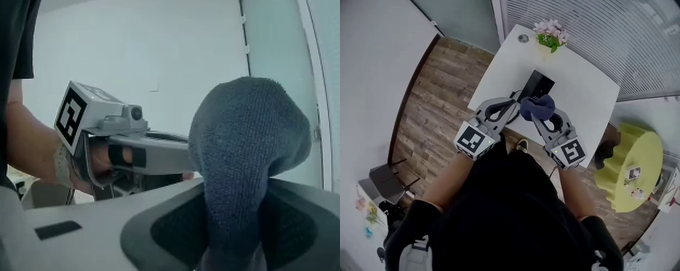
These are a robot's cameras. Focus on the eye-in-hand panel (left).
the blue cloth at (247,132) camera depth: 7 centimeters
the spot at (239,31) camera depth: 126 centimeters
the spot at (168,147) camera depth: 17 centimeters
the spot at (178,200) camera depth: 9 centimeters
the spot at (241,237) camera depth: 8 centimeters
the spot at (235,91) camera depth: 8 centimeters
